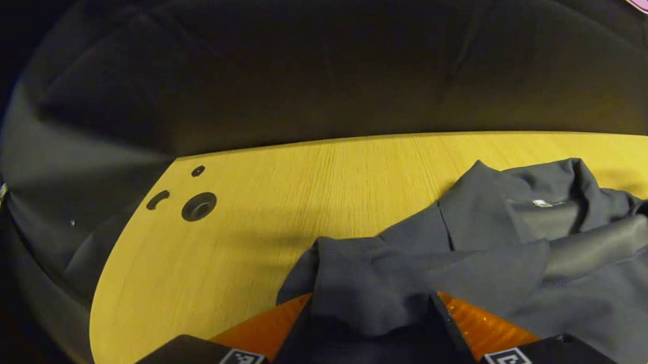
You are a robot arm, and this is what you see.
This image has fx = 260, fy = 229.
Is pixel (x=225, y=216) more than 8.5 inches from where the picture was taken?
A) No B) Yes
B
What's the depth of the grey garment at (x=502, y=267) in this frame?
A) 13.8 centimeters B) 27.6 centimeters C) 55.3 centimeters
A
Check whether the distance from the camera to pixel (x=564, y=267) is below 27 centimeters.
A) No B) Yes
B
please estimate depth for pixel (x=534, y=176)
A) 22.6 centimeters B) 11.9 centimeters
A
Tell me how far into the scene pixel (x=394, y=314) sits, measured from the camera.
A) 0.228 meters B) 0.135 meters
B
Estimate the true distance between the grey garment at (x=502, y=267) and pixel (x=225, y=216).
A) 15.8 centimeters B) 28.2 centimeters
B
